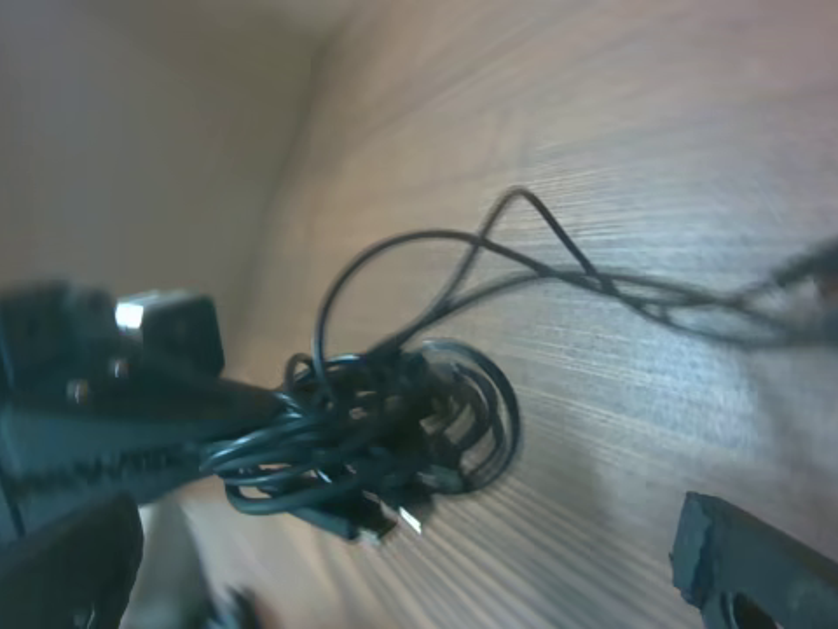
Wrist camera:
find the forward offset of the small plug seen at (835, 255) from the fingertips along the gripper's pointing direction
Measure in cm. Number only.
10.7
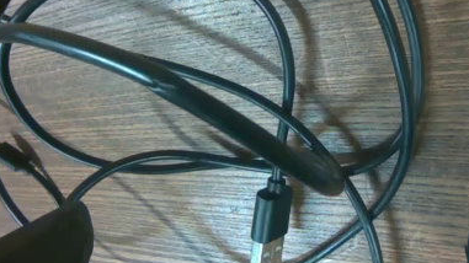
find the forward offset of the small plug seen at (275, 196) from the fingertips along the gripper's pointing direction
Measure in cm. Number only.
2.9
